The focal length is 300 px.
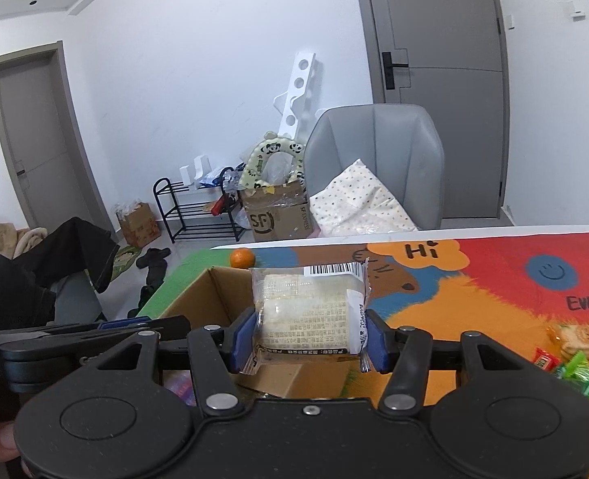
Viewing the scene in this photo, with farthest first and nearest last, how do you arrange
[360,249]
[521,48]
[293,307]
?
[521,48], [360,249], [293,307]

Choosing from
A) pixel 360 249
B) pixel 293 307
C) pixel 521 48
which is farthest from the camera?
pixel 521 48

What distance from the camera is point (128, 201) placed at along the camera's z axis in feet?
8.139

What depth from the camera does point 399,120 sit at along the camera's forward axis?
0.910 m

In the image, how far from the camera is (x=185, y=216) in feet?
7.895

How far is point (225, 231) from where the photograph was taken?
2.266 metres

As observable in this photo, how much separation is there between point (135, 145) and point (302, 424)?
2615 millimetres

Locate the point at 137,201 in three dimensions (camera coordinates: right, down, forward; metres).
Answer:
(-1.406, -0.338, 2.439)

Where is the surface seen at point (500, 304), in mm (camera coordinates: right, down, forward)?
(260, 83, 316)

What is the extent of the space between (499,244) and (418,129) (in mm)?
580

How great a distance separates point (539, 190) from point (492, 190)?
54.5 centimetres

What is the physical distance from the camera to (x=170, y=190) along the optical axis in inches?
89.10

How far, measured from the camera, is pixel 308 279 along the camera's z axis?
139 millimetres

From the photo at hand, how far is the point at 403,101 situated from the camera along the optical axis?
1608 millimetres

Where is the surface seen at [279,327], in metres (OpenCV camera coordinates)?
(-0.007, 0.038, 0.126)

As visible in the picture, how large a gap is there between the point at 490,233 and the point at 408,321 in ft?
0.861

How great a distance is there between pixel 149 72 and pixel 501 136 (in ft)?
8.155

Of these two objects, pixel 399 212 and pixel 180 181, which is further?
pixel 180 181

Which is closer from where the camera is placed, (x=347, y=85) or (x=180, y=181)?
(x=347, y=85)

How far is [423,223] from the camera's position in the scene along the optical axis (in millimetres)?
918

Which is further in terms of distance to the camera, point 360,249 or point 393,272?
point 360,249

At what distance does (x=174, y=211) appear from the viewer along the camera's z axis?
2399mm

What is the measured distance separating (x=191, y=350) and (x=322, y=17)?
1.929 metres
